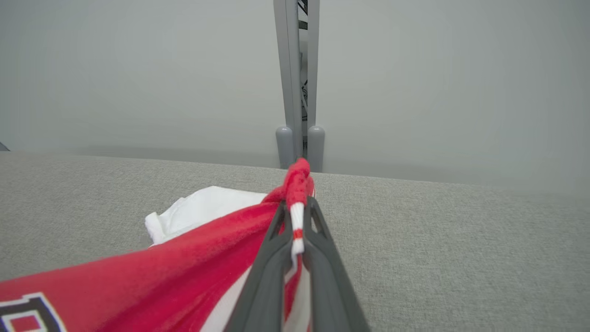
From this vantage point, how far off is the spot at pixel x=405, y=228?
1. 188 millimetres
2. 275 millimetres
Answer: 1
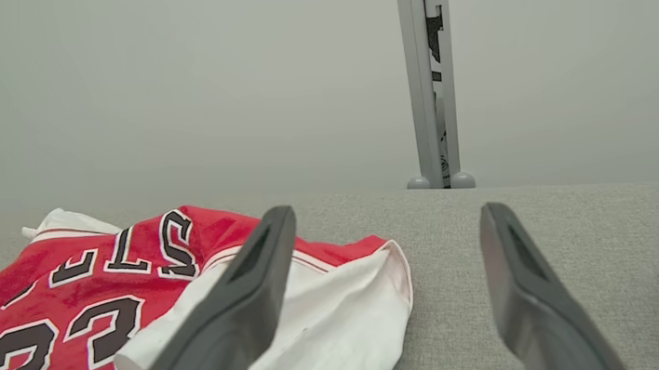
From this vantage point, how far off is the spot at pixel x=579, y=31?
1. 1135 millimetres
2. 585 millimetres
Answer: 2
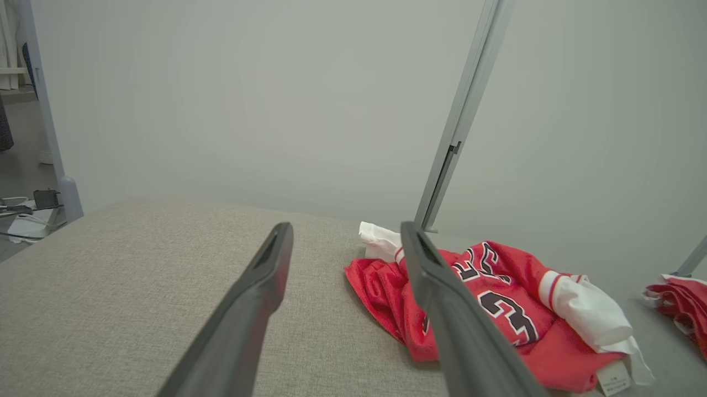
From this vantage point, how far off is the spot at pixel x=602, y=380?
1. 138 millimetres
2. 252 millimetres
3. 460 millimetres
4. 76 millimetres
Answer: 2
